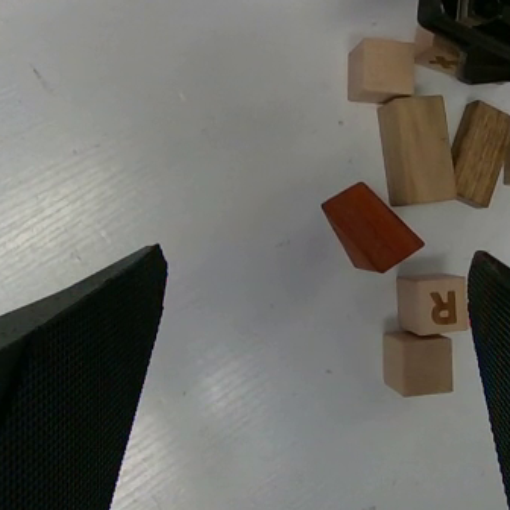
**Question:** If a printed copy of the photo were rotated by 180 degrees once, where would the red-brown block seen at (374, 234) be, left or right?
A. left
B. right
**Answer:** A. left

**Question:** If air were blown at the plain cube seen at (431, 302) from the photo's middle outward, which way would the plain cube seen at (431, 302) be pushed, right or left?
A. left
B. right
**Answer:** B. right

